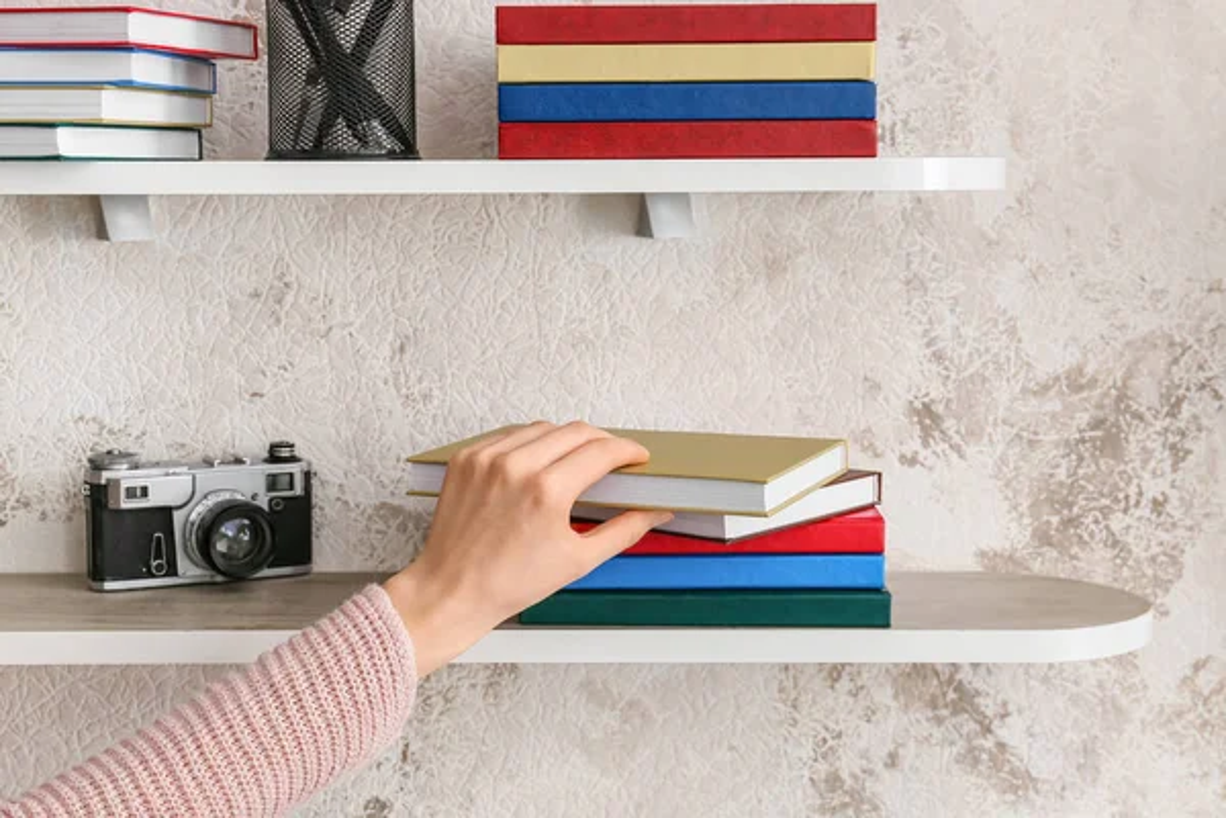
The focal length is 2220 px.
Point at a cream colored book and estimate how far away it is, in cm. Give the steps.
Location: (691, 471)
Edge pixels: (409, 479), (846, 467)
Size in the image = √((846 - 409)² + (479 - 467)²) = 437 px
Actual size ≈ 24.4 cm
Depth = focal length · actual size / size in the image = 2220 · 24.4 / 437 = 124.0 cm
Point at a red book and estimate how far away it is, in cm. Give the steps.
Location: (687, 140)
Edge pixels: (499, 140), (875, 140)
Size in the image = 875 - 499 = 376 px
Actual size ≈ 21.6 cm
Depth = focal length · actual size / size in the image = 2220 · 21.6 / 376 = 127.5 cm
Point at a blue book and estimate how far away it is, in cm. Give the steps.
Location: (687, 99)
Edge pixels: (499, 103), (875, 99)
Size in the image = √((875 - 499)² + (103 - 99)²) = 376 px
Actual size ≈ 21.5 cm
Depth = focal length · actual size / size in the image = 2220 · 21.5 / 376 = 126.9 cm
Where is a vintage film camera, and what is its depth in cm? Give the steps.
Location: (197, 520)
Edge pixels: (86, 526), (309, 512)
Size in the image = √((309 - 86)² + (526 - 512)²) = 223 px
Actual size ≈ 13.8 cm
Depth = focal length · actual size / size in the image = 2220 · 13.8 / 223 = 137.4 cm
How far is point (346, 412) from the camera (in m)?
1.44
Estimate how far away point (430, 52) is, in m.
1.42
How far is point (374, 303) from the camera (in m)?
1.44
